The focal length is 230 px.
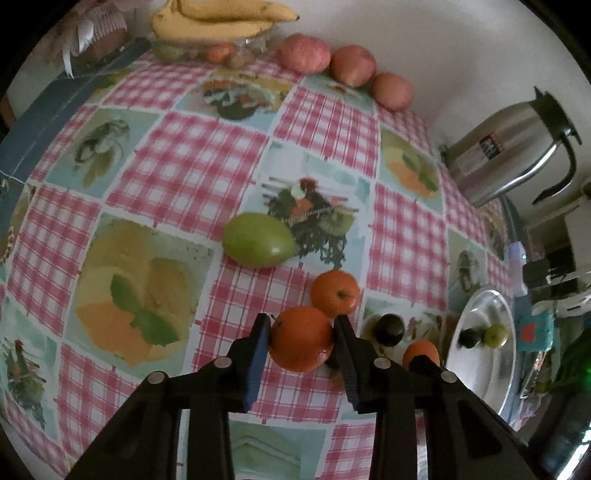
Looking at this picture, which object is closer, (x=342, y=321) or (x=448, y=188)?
(x=342, y=321)

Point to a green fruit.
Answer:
(258, 240)

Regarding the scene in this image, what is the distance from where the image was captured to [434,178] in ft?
0.937

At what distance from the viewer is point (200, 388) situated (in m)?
0.060

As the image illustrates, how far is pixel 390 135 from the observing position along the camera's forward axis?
0.278 metres

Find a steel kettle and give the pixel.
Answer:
[513, 147]

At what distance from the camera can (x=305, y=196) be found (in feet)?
0.673

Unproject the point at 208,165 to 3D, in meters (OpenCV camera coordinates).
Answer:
(-0.083, -0.087, 0.184)

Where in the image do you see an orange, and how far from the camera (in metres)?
[301,338], 0.114 metres

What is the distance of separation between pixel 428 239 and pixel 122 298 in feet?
1.047

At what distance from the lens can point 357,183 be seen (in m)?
0.230

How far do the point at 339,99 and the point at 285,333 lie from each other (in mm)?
322

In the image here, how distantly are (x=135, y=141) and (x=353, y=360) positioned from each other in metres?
0.263

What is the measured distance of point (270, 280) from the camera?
17.6cm

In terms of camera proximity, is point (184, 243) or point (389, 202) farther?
point (389, 202)

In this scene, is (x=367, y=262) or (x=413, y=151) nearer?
(x=367, y=262)

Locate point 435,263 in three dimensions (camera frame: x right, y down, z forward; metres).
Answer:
(0.164, 0.005, 0.239)

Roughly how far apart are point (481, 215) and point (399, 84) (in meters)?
0.278

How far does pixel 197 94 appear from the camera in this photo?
7.79 inches

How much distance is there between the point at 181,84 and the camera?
19.5cm
